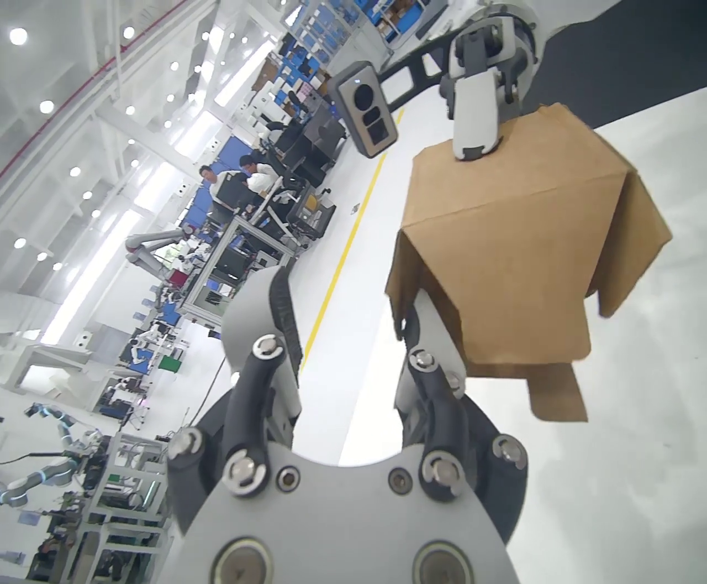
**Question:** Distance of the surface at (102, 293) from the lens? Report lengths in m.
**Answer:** It's about 5.5 m away.

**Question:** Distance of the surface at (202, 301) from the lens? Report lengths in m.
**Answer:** It's about 2.7 m away.

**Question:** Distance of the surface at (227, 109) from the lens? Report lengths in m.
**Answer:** It's about 5.9 m away.

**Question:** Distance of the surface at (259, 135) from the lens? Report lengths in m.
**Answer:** It's about 3.9 m away.

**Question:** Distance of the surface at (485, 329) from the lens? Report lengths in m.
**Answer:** It's about 0.1 m away.

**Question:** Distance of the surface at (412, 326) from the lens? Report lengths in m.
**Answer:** It's about 0.1 m away.

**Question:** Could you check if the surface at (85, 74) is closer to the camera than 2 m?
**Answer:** No

